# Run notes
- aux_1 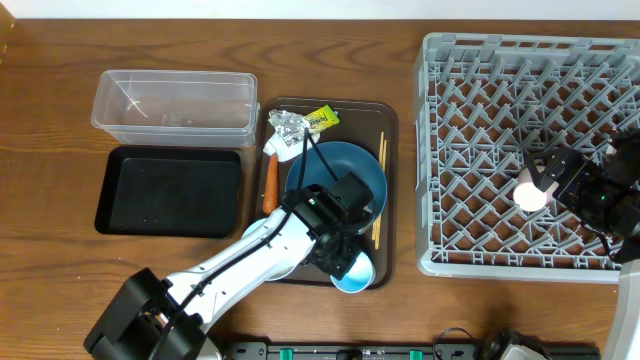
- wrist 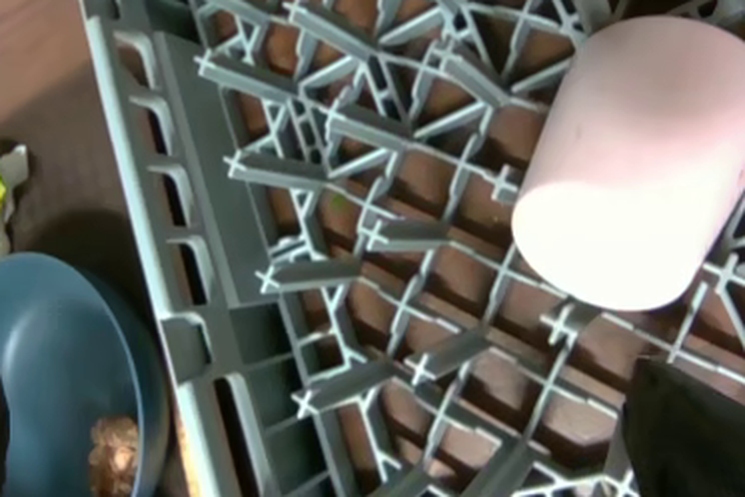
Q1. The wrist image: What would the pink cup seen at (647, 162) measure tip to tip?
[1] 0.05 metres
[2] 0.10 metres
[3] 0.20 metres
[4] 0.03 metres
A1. 2

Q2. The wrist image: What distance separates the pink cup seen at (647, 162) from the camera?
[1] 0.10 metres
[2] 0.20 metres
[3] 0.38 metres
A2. 2

